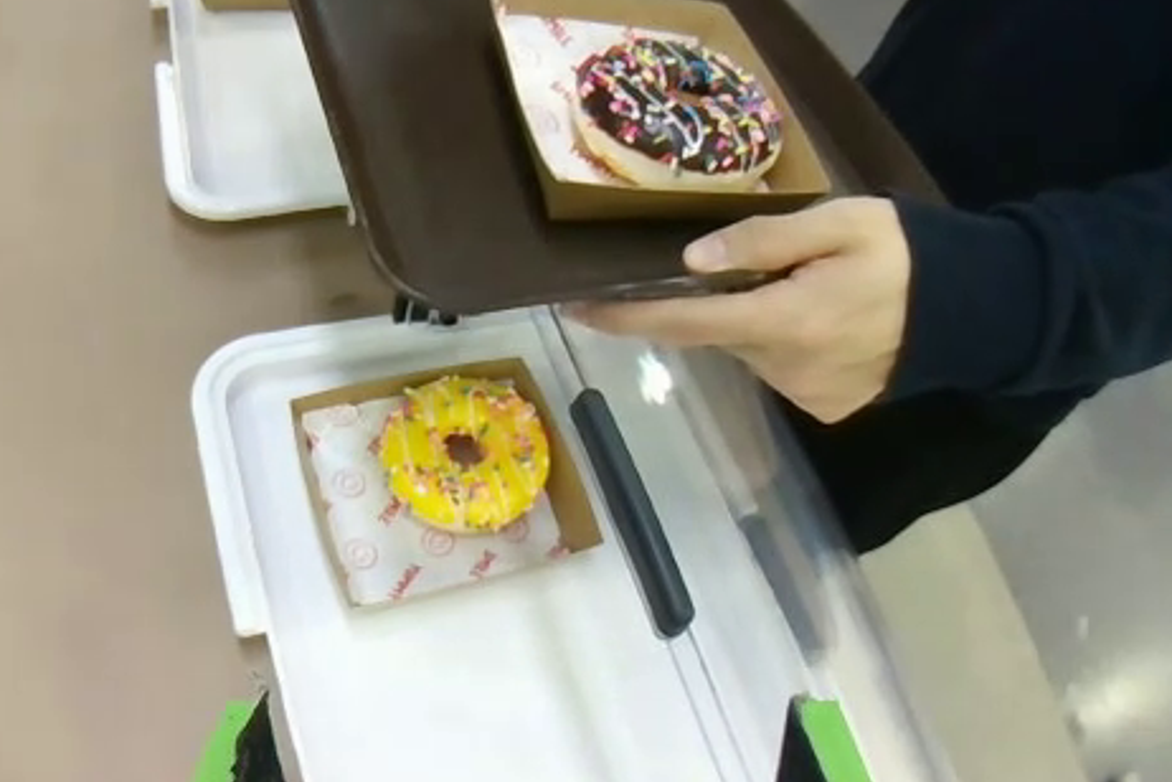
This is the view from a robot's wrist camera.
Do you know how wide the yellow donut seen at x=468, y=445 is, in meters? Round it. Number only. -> 0.09
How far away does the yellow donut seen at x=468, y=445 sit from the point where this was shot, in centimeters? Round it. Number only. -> 51
